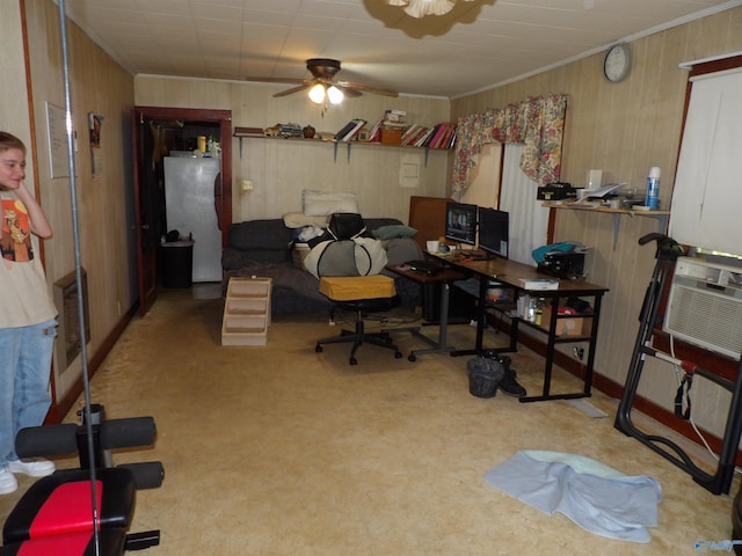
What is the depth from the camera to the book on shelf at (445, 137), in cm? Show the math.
Opposite edges: (450, 123), (443, 149)
Actual size across the view ~ 32.0 cm
Size in pixels = sqrt((450 - 443)**2 + (149 - 123)**2) = 27 px
Focal length ~ 520 px
Distance = focal length * actual size / size in pixels = 520 * 32.0 / 27 = 616.3 cm
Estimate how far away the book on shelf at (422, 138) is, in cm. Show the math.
Opposite edges: (433, 126), (417, 147)
Actual size across the view ~ 30.2 cm
Size in pixels = sqrt((433 - 417)**2 + (147 - 126)**2) = 26 px
Distance = focal length * actual size / size in pixels = 520 * 30.2 / 26 = 604.0 cm
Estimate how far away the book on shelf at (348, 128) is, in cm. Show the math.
Opposite edges: (338, 141), (361, 119)
Actual size across the view ~ 36.5 cm
Size in pixels = sqrt((361 - 338)**2 + (141 - 119)**2) = 32 px
Distance = focal length * actual size / size in pixels = 520 * 36.5 / 32 = 593.1 cm
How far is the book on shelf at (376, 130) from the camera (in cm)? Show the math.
Opposite edges: (380, 118), (375, 142)
Actual size across the view ~ 28.6 cm
Size in pixels = sqrt((380 - 375)**2 + (142 - 118)**2) = 25 px
Distance = focal length * actual size / size in pixels = 520 * 28.6 / 25 = 594.9 cm
